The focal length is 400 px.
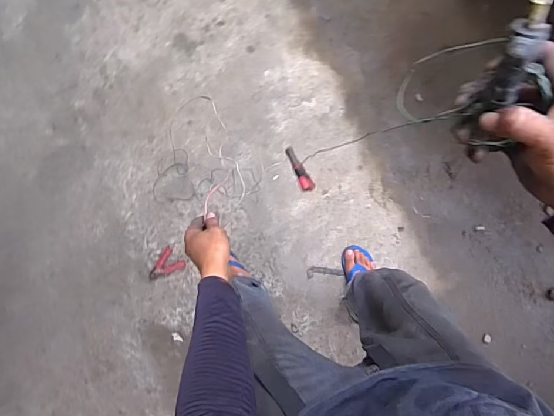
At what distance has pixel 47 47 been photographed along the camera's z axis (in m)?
1.297

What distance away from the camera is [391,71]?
53.12 inches

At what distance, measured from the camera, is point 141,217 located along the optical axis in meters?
1.313

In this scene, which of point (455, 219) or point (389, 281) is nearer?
point (389, 281)

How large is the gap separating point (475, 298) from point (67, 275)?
139.4 cm

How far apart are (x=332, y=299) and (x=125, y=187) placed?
78.5 cm

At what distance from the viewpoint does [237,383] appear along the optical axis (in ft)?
1.583

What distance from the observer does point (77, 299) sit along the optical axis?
1327 mm

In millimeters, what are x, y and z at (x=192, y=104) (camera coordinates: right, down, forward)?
(-271, -332, 1295)

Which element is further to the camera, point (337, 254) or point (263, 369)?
point (337, 254)

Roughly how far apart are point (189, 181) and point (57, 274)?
0.532 metres

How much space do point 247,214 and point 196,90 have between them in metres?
0.433

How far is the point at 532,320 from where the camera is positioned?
1.447m

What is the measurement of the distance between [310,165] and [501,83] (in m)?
1.014

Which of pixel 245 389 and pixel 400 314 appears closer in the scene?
pixel 245 389

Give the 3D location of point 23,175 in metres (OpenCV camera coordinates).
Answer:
(-0.822, -0.106, 1.301)

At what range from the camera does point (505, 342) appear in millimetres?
1443

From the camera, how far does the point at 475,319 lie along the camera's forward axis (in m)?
1.421

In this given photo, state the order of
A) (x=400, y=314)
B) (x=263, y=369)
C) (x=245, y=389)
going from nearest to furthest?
(x=245, y=389) < (x=263, y=369) < (x=400, y=314)

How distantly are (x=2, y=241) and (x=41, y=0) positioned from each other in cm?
78.2

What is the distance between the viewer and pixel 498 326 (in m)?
1.437

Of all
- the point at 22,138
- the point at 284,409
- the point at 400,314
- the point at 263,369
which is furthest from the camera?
the point at 22,138

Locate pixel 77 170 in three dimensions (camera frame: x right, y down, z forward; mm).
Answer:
(-626, -119, 1258)
